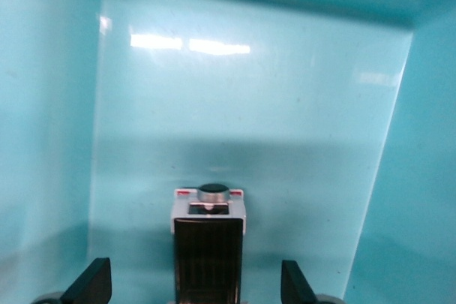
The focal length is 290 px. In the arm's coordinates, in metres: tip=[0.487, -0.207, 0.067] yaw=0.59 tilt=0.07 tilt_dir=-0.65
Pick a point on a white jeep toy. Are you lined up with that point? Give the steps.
White jeep toy: pixel (207, 263)
Going straight down, the gripper lands at: (199, 256)
Error right in the picture ≈ 0.005 m
Error up in the picture ≈ -0.005 m
Picture right, in the arm's axes = (cos(yaw), sin(yaw)) = (cos(0.59), sin(0.59)) = (0.831, 0.556)
Picture up, in the arm's axes = (-sin(yaw), cos(yaw)) = (-0.556, 0.831)
Move = error right * picture right + error up * picture up = 0.005 * (0.831, 0.556) + (-0.005) * (-0.556, 0.831) = (0.007, -0.001) m
Target = tip + move = (0.487, -0.207) + (0.007, -0.001) = (0.494, -0.208) m
Length of the move = sqrt(0.007^2 + (-0.001)^2) = 0.007 m
Lined up (within 0.02 m)? 0.007 < 0.02, so yes
